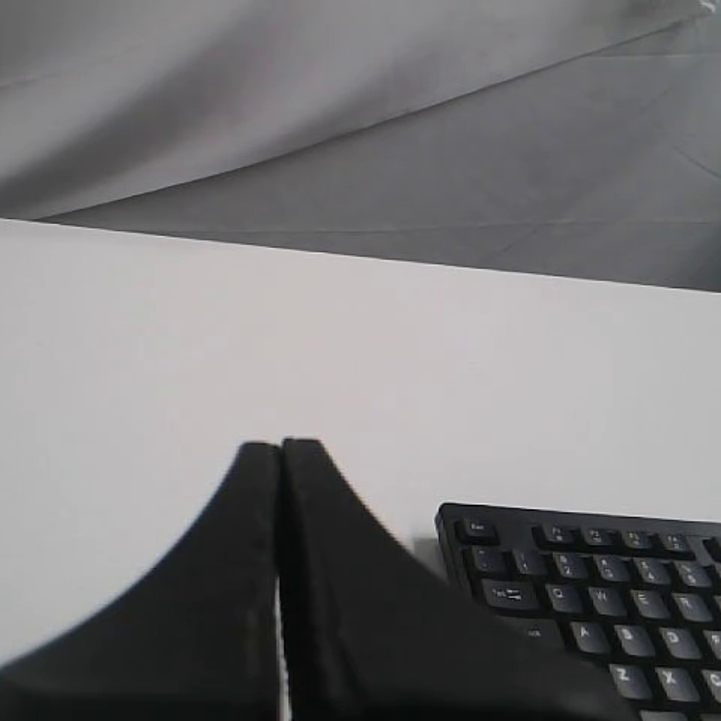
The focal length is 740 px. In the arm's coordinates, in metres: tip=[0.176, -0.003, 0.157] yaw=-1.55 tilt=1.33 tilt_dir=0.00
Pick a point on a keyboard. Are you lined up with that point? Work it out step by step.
Keyboard: pixel (645, 597)
Going straight down, the gripper lands: below the image
Offset right in the image ≈ 0.177 m
Offset up in the image ≈ 0.121 m
Image right, in the arm's axes = (cos(yaw), sin(yaw)) = (cos(-1.55), sin(-1.55)) = (0.021, -1.000)
Image up, in the arm's axes = (-sin(yaw), cos(yaw)) = (1.000, 0.021)
Move = offset right * image right + offset up * image up = 0.177 * (0.021, -1.000) + 0.121 * (1.000, 0.021) = (0.125, -0.174) m
New position = tip + move = (0.176, -0.003) + (0.125, -0.174) = (0.301, -0.177) m
Length of the move = sqrt(0.125^2 + (-0.174)^2) = 0.214 m
Lined up (within 0.02 m)? 0.214 >= 0.02, so no
